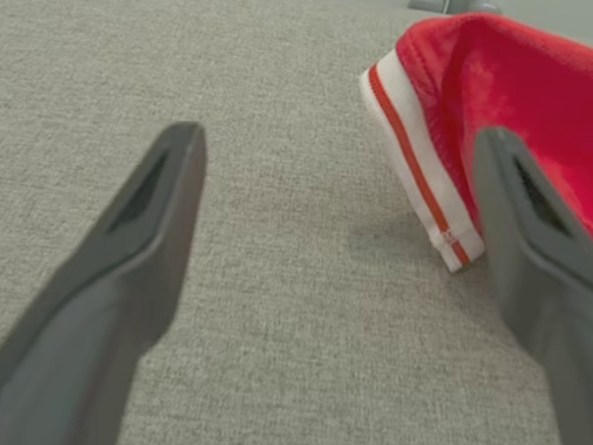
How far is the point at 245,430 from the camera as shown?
20.0 cm

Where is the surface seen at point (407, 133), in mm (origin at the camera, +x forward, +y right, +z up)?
(204, 34, 27)

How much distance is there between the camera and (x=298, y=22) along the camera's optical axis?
0.38 meters

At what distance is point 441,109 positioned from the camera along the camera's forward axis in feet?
0.65

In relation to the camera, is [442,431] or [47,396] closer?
[47,396]

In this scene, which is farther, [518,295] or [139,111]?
[139,111]

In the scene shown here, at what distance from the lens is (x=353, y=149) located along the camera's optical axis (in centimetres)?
28.9

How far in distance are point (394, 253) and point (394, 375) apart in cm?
4.9

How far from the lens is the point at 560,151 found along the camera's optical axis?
0.20 m

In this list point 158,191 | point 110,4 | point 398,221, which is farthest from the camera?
point 110,4

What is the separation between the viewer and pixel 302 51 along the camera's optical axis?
346mm

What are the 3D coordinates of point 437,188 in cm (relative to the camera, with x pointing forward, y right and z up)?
(21.9, 4.6, 1.1)

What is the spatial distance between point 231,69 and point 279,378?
16.8cm

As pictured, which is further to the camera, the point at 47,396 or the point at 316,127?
the point at 316,127

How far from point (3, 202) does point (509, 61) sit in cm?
18.3

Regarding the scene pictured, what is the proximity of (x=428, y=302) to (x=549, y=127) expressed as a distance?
75mm

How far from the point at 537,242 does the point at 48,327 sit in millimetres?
55

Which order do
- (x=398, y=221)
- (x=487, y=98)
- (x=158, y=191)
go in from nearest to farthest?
(x=158, y=191) < (x=487, y=98) < (x=398, y=221)

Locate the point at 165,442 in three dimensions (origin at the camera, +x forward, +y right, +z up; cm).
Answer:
(19.5, -3.5, -5.9)

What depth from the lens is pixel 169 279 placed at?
3.37 inches

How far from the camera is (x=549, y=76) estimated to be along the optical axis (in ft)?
0.61

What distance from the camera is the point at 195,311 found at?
8.82 inches

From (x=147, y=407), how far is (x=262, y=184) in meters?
0.10
